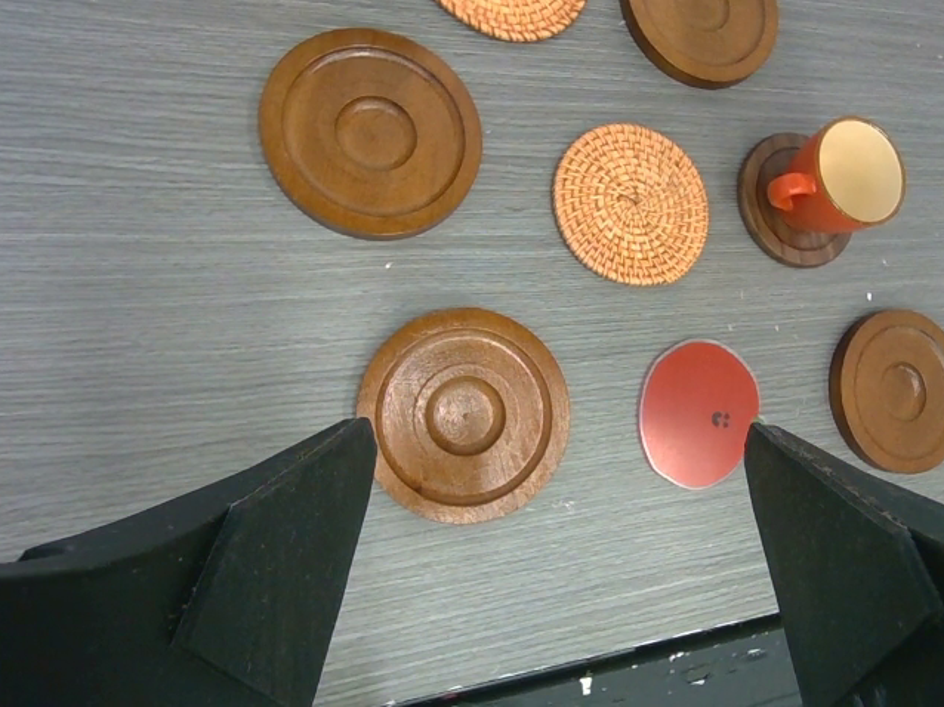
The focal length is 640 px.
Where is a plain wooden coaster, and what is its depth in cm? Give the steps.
Pixel: (898, 377)
Opposite edges: (898, 311), (898, 472)
Span in the image = 472 - 311 = 161 px
Actual span ≈ 10.6 cm
Depth = focal length * actual span / span in the image = 640 * 10.6 / 161 = 42.1 cm
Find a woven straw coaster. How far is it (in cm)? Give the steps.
Pixel: (628, 188)
Opposite edges: (631, 124), (631, 283)
Span in the image = 283 - 124 = 159 px
Actual span ≈ 9.5 cm
Depth = focal length * actual span / span in the image = 640 * 9.5 / 159 = 38.2 cm
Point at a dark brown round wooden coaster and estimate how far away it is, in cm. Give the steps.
Pixel: (372, 129)
Opposite edges: (263, 98), (477, 170)
Span in the image = sqrt((477 - 263)^2 + (170 - 98)^2) = 226 px
Actual span ≈ 10.8 cm
Depth = focal length * actual span / span in the image = 640 * 10.8 / 226 = 30.6 cm
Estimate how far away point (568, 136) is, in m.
0.370
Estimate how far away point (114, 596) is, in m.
0.065
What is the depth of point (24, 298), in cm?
27.6
